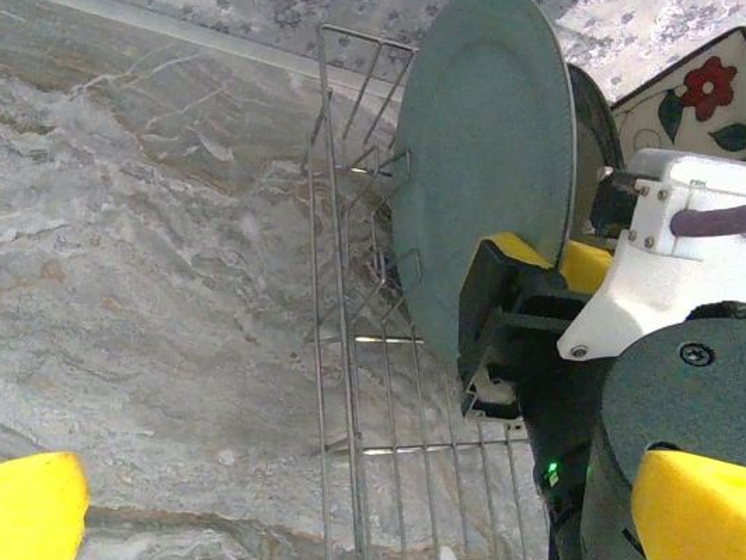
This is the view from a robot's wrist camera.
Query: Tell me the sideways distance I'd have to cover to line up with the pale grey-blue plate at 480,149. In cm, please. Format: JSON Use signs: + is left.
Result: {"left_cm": -7.1}
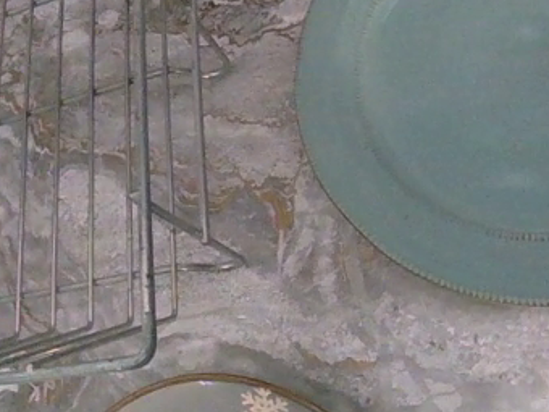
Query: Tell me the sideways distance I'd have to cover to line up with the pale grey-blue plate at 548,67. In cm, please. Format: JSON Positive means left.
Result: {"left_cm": -12.6}
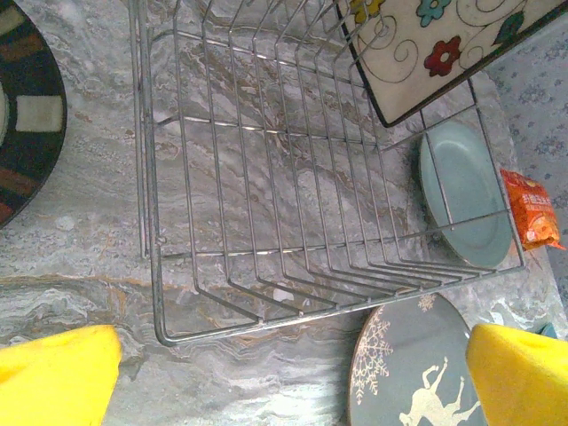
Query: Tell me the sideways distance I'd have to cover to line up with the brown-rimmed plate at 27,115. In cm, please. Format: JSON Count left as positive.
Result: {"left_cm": 17.3}
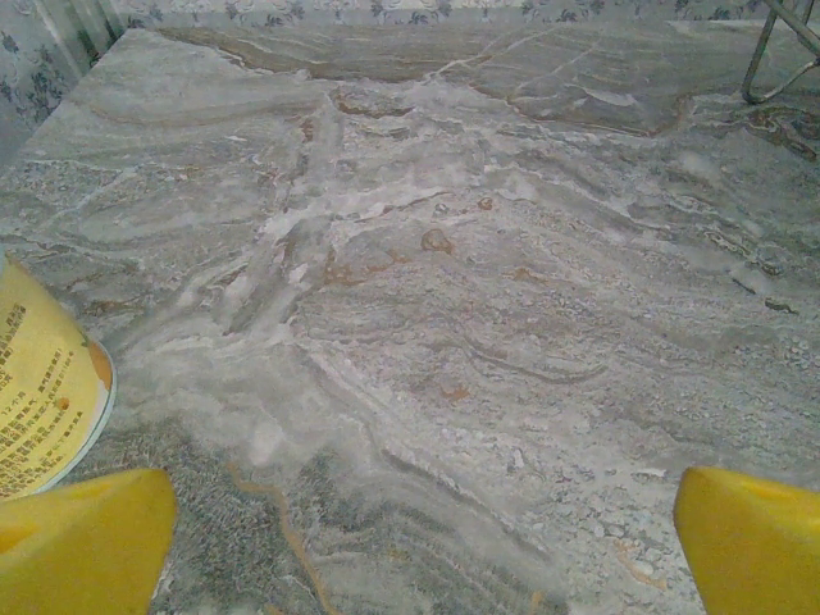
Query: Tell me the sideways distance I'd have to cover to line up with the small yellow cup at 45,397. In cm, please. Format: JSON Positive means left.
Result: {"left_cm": 11.3}
